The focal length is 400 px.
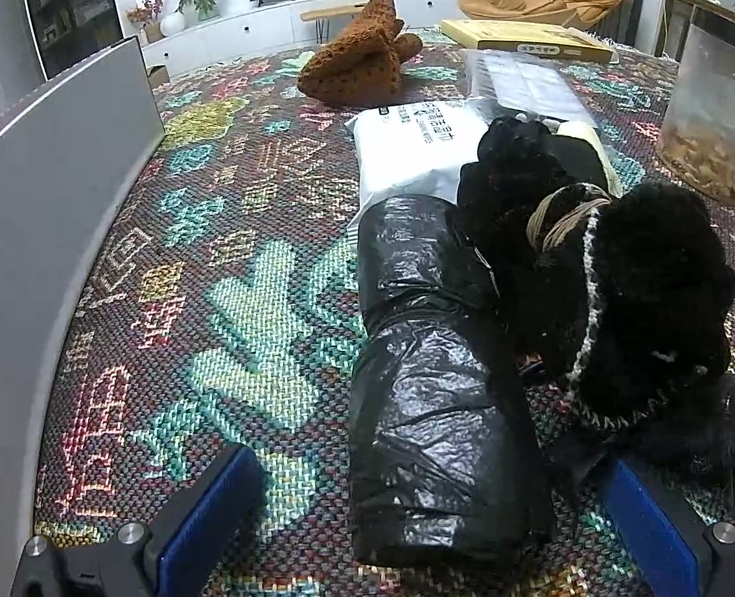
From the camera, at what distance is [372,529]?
6.5 cm

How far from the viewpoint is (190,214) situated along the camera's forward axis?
204 millimetres

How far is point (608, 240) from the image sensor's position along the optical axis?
0.070 metres

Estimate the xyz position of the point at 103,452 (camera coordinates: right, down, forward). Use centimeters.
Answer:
(-10.2, 5.4, 11.8)

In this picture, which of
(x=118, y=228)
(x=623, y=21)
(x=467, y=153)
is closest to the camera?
(x=467, y=153)

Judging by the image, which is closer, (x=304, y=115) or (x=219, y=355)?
(x=219, y=355)

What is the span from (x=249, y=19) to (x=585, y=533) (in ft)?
9.541

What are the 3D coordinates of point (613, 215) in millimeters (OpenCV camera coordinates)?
(50, -18, 70)

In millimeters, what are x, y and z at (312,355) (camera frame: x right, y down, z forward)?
(-19, 19, 135)

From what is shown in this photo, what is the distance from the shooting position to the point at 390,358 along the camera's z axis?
0.289 feet

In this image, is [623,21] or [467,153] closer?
[467,153]

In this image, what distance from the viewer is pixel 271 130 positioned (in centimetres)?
26.0

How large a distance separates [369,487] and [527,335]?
50 mm

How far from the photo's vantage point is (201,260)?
0.580 feet

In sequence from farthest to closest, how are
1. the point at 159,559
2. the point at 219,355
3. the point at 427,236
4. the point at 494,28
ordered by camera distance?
the point at 494,28
the point at 219,355
the point at 427,236
the point at 159,559

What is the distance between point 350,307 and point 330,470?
0.198 feet

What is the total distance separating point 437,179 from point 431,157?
0.045 feet

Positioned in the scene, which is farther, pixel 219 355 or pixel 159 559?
pixel 219 355

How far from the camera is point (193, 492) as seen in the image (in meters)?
0.084

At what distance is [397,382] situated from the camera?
8.3cm

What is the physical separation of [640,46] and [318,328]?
108.42 inches

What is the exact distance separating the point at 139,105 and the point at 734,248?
40.9 cm

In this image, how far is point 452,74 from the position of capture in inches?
12.43
